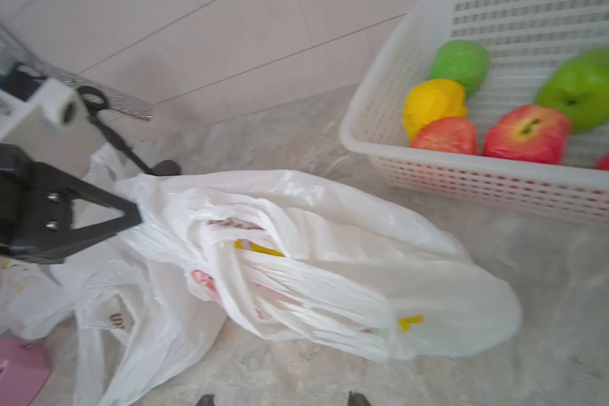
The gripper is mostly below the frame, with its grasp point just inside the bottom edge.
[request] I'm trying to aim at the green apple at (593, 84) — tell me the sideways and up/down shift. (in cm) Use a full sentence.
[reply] Depth aside, aligning with the green apple at (593, 84) needs a move of 30.0 cm right and 8.8 cm up.
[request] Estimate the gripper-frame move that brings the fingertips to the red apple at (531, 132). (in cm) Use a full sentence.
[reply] The hand-frame displacement from the fingertips to the red apple at (531, 132) is 23.3 cm right, 5.0 cm up and 22.3 cm forward.
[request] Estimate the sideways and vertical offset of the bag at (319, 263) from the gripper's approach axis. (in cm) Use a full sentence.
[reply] To line the gripper up with the bag at (319, 263) in its own frame, it should move 2.5 cm right and 2.3 cm down.
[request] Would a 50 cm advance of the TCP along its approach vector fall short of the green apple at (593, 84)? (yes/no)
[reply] no
